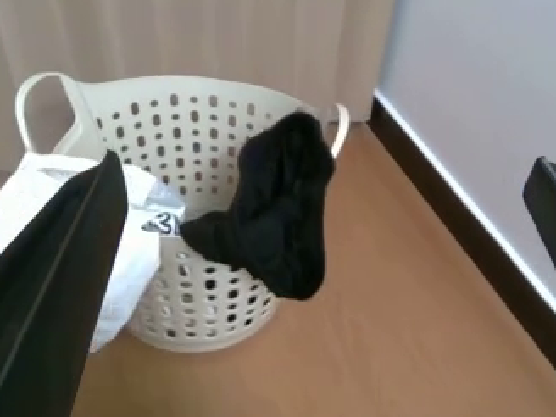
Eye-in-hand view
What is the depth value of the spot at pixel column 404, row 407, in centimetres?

86.7 cm

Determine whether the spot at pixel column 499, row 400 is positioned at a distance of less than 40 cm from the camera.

no

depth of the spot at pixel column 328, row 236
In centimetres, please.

111.9 cm

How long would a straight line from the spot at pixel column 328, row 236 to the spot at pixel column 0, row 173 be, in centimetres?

70.4 cm

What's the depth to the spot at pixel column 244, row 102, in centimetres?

94.4 cm

